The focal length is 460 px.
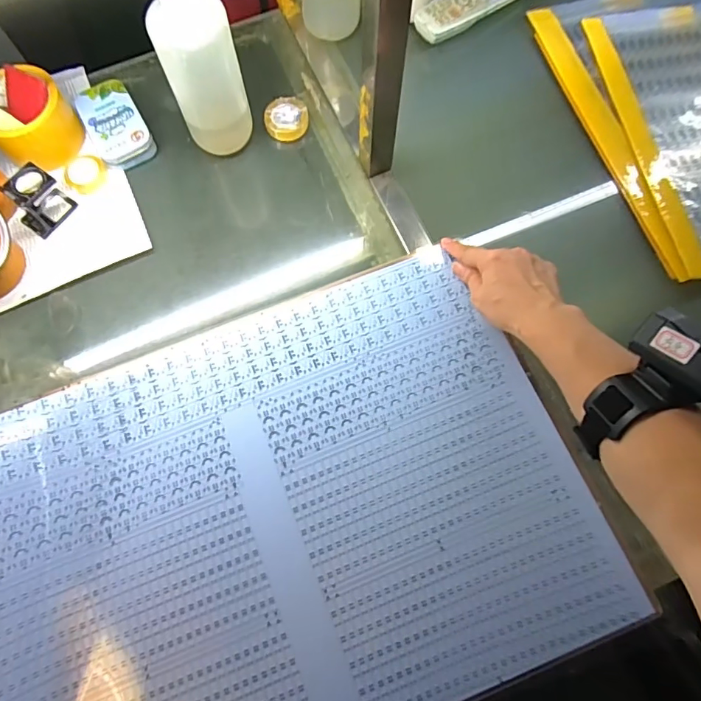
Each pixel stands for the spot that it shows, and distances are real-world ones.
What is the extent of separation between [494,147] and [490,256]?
0.698 ft

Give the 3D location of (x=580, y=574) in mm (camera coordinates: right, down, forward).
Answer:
(196, 192, 384)

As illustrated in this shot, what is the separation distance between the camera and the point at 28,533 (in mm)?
393

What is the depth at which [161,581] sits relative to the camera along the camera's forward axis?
0.401 meters

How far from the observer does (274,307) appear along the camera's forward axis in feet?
1.606

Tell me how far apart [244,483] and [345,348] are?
168 mm

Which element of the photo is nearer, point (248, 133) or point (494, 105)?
point (248, 133)

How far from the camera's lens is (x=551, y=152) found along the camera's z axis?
0.571m

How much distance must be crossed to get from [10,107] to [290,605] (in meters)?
0.622

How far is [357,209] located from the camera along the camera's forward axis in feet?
1.753

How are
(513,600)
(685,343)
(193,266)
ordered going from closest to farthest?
(685,343), (513,600), (193,266)

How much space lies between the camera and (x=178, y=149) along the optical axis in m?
0.558

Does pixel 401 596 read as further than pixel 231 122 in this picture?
No

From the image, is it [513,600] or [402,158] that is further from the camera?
[402,158]

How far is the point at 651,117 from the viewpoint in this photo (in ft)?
1.900

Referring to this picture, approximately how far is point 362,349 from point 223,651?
1.005 feet

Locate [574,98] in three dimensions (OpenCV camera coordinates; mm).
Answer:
(278, -312, 597)

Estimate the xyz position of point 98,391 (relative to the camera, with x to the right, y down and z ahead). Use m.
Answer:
(-0.255, 0.041, 0.450)

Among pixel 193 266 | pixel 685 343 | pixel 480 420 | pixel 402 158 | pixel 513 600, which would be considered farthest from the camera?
pixel 402 158

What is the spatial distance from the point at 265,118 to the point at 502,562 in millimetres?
543

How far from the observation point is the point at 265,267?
51.3 centimetres

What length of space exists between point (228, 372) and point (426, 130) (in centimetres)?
39.2

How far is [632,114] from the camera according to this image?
1.899 ft
